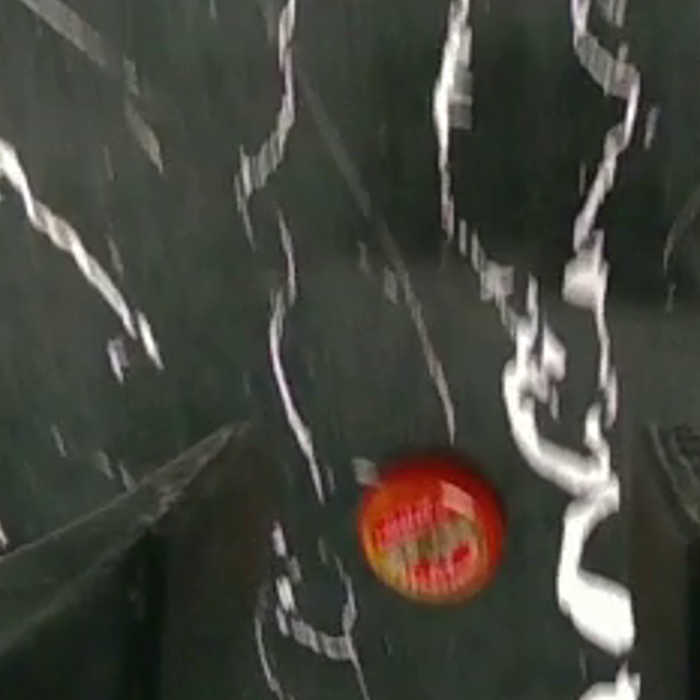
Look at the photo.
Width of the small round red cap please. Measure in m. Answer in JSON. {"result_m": 0.026}
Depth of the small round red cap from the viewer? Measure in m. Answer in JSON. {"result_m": 0.212}
